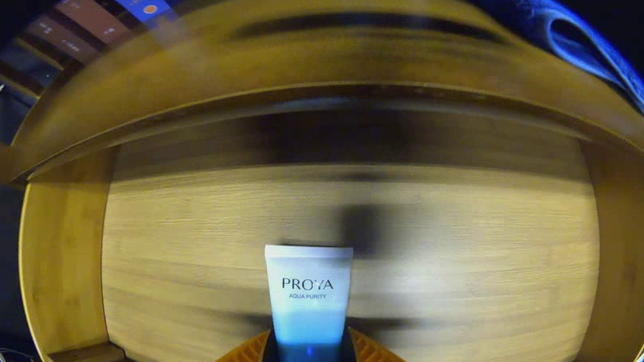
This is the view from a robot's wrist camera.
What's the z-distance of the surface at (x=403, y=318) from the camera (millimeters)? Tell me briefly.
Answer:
The camera sees the surface at (x=403, y=318) at a depth of 152mm.
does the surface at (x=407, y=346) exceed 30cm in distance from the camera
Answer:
Nope.
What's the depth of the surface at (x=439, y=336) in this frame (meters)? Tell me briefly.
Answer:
The range from the camera to the surface at (x=439, y=336) is 0.144m.
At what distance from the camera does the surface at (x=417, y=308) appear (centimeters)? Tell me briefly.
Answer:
From where the picture was taken, the surface at (x=417, y=308) is about 15.3cm away.
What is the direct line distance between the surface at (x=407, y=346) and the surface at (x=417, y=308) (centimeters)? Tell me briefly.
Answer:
distance from the surface at (x=407, y=346) to the surface at (x=417, y=308) is roughly 3.6cm
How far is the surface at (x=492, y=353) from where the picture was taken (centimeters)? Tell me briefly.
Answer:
From the lens, the surface at (x=492, y=353) is about 13.2cm away.
